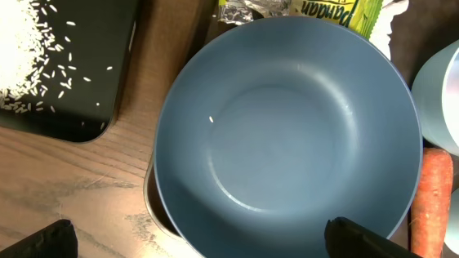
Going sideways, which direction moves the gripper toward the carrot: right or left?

right

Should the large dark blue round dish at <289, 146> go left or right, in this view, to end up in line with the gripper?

left

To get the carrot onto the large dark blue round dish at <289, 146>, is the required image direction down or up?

up

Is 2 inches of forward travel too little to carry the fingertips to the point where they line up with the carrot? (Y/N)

Y

